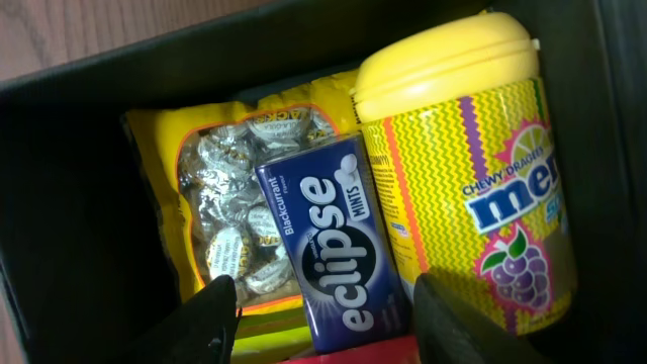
How far do the fingertips need to slide left or right to match up with the container at [452, 110]?
Measured sideways from the fingers, the position of the container at [452, 110] is 35 mm to the right.
I need the approach-axis distance from the fingertips to the container at [452, 110].
The axial distance from the jaws to the container at [452, 110] is 14 mm.
Tell me whether the container at [452, 110] is above or below the gripper axis in the wrist view, and how far.
In the end effector frame, the vertical misalignment between the approach axis and the container at [452, 110] is 52 mm up.
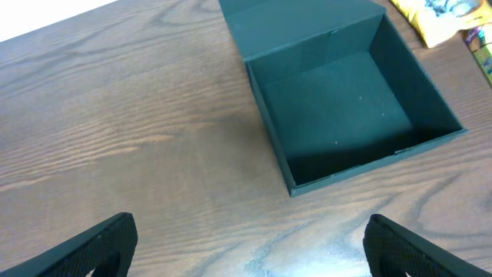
How far do the fingertips need to slide left or right to match up with the yellow packet at [438, 18]?
Measured sideways from the fingers, the position of the yellow packet at [438, 18] is 284 mm to the right.
I need the approach-axis distance from the fingertips to the yellow packet at [438, 18].
The axial distance from the jaws to the yellow packet at [438, 18] is 341 mm.
Tell me whether the yellow packet at [438, 18] is above or below the gripper axis in the wrist view, and how far.
In the end effector frame, the vertical misalignment between the approach axis and the yellow packet at [438, 18] is 72 mm up.
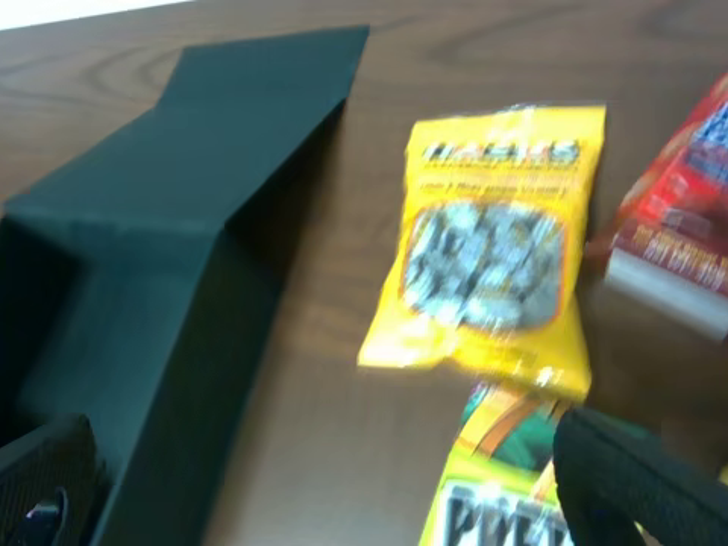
How far do the fingertips need to slide left or right to match up with the yellow packet at [478, 308]?
Measured sideways from the fingers, the position of the yellow packet at [478, 308] is 79 mm to the right.
I need the approach-axis distance from the fingertips to the yellow packet at [478, 308].
The axial distance from the jaws to the yellow packet at [478, 308] is 142 mm.
